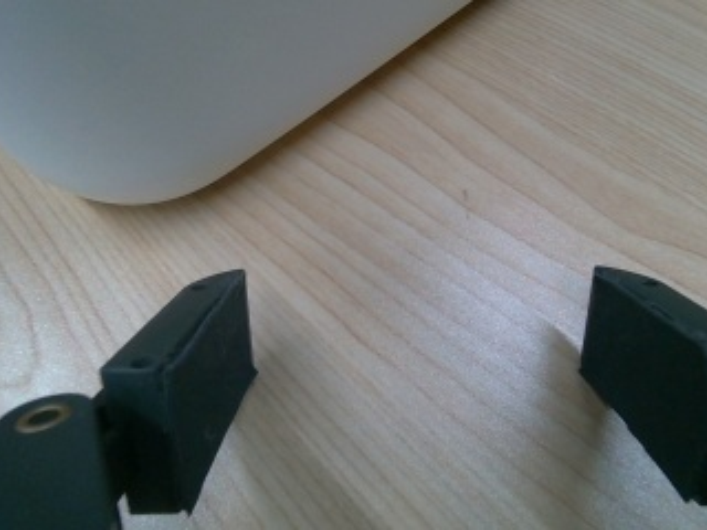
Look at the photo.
**Question:** i need the depth for the spot at (100, 429)
**Answer:** 6.2 cm.

**Question:** Depth of the spot at (188, 308) from the viewer?
**Answer:** 7.6 cm.

**Question:** Give me the depth of the spot at (162, 76).
**Answer:** 9.7 cm.

**Question:** I'd like the distance from the camera to the spot at (677, 391).
**Answer:** 6.5 cm.

**Question:** Based on this photo, what's the distance between the spot at (677, 391) and the spot at (100, 429)?
**Answer:** 7.8 cm.

**Question:** How far away does the spot at (361, 444) sit from the point where this was shot?
**Answer:** 9.7 cm.

